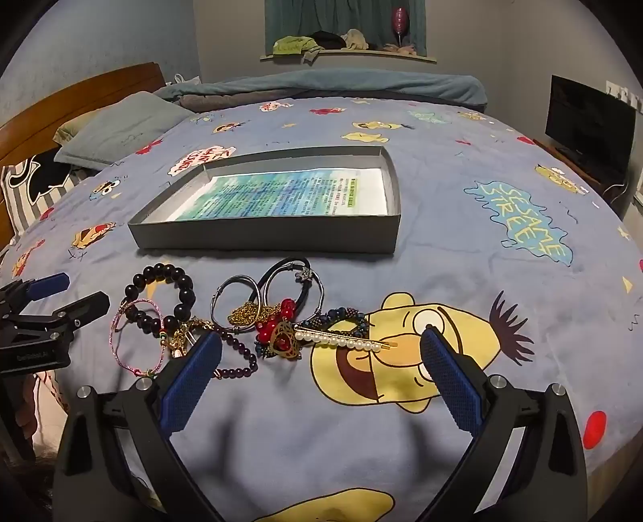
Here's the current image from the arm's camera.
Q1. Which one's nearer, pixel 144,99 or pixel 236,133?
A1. pixel 236,133

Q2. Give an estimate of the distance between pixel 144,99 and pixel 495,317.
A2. ~1.554 m

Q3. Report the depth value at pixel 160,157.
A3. ~0.549 m

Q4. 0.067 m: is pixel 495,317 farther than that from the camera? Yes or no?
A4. yes

